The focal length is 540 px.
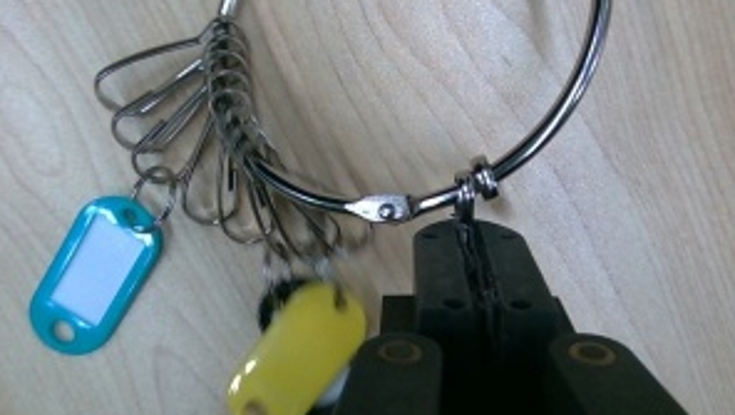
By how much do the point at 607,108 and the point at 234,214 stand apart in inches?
3.87

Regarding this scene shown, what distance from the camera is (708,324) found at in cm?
13.5

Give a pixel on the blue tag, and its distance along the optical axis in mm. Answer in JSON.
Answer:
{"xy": [98, 277], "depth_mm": 145}

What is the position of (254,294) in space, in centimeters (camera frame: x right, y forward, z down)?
(-2.9, 14.5, 2.3)

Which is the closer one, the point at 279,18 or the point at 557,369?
the point at 557,369

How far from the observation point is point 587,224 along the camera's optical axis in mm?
135

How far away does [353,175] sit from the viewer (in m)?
0.139

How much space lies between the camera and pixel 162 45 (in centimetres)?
13.9

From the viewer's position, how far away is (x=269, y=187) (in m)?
0.138

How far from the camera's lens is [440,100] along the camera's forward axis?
0.442ft

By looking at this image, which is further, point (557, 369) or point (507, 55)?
point (507, 55)

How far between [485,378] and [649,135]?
0.284ft

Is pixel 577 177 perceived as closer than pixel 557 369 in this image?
No

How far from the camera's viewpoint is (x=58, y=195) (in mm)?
146

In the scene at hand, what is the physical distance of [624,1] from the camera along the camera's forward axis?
0.418ft

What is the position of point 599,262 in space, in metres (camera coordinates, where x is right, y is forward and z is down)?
(0.061, 0.136, 0.014)

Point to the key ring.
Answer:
(562,83)

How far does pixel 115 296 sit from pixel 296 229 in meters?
0.051

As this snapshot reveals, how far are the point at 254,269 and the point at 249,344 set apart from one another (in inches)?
0.82
